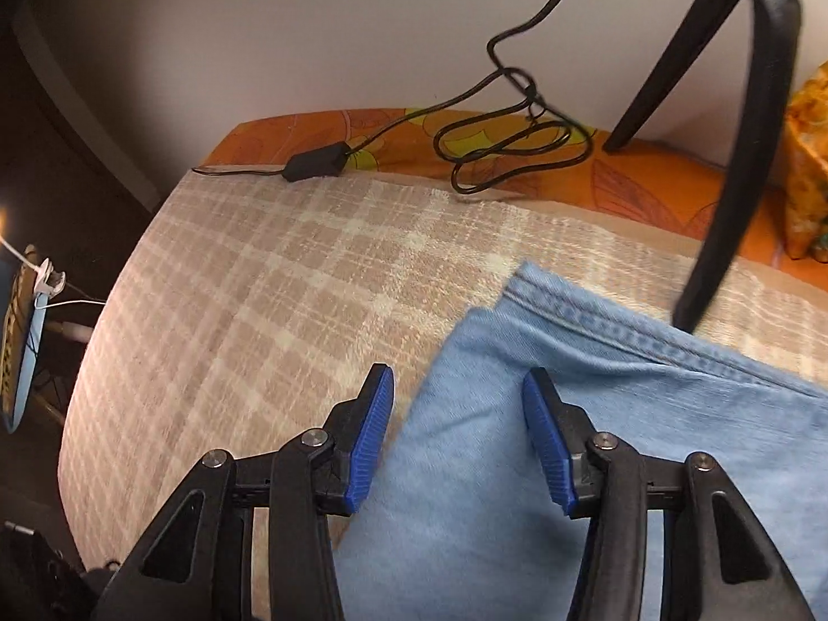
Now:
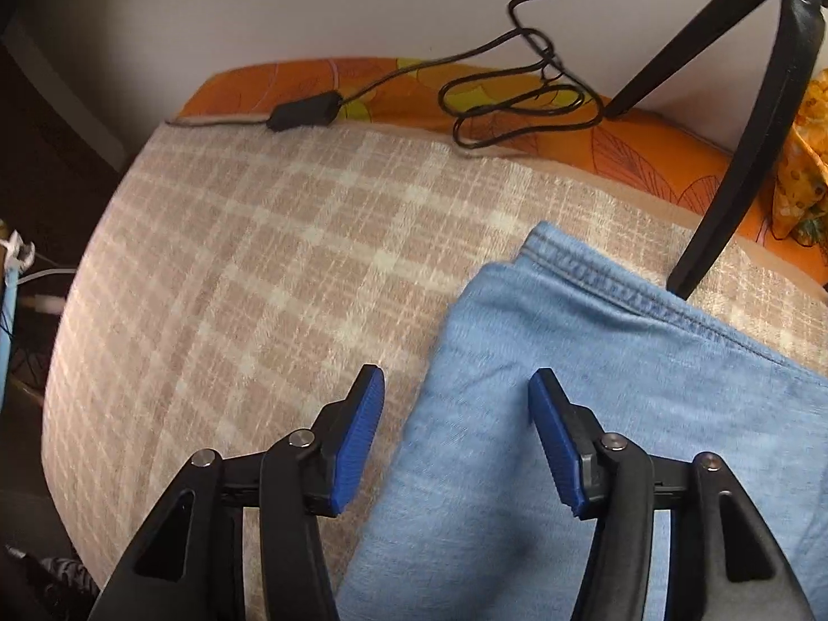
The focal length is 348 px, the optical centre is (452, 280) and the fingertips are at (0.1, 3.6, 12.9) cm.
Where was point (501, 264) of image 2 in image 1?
[483, 309]
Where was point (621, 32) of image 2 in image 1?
[607, 63]
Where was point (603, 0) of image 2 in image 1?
[583, 33]
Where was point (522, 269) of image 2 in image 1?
[502, 313]
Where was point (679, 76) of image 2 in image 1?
[673, 99]
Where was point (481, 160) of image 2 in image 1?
[479, 204]
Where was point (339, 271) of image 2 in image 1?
[341, 315]
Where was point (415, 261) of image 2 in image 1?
[412, 305]
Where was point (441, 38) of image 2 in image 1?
[444, 84]
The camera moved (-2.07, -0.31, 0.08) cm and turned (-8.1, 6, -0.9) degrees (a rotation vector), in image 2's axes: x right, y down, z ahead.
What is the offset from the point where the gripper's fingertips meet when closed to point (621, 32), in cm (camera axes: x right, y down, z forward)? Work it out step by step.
In image 1: (607, 63)
Lens distortion: too large to triangulate
Estimated depth ≈ 15.1 cm
Right of the camera ≈ 10.2 cm
Down from the camera ≈ -15.0 cm
Offset = (right, down, depth) - fingertips = (10.2, -15.0, 15.1) - (0.1, 3.6, 12.9) = (10.1, -18.6, 2.2) cm
Would the fingertips close on that exact spot? no
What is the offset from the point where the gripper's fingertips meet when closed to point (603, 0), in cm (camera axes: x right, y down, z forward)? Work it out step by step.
In image 1: (583, 33)
Lens distortion: too large to triangulate
Estimated depth ≈ 13.6 cm
Right of the camera ≈ 8.7 cm
Down from the camera ≈ -16.1 cm
Offset = (right, down, depth) - fingertips = (8.7, -16.1, 13.6) - (0.1, 3.6, 12.9) = (8.6, -19.7, 0.7) cm
Would the fingertips close on that exact spot? no
